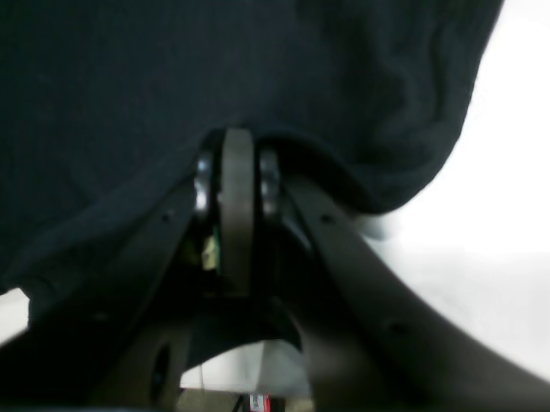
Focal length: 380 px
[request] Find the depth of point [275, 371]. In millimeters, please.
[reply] about 176 millimeters
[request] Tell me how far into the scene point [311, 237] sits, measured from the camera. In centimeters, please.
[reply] about 7.8 centimeters
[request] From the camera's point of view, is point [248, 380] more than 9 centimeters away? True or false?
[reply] true
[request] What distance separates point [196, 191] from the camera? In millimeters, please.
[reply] about 92 millimeters
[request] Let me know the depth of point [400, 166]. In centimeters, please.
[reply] about 15.0 centimeters
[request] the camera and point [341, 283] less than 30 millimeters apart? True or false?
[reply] false
